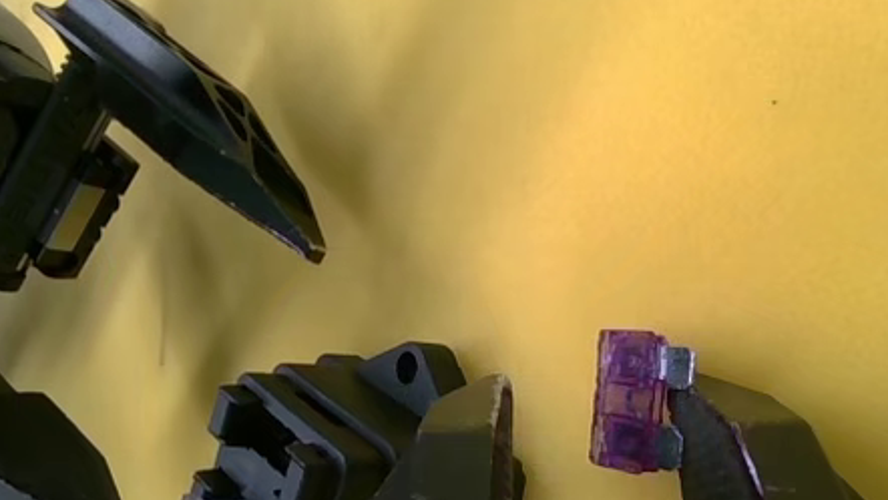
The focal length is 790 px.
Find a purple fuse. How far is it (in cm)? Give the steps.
Location: (625, 400)
Edges: (637, 473), (648, 331)
Size in the image = sqrt((648 - 637)^2 + (473 - 331)^2) = 142 px
True size: about 1.9 cm
Depth = focal length * true size / size in the image = 790 * 1.9 / 142 = 10.6 cm
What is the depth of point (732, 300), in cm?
10.3
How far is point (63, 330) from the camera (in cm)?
28.9
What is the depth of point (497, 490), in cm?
7.5
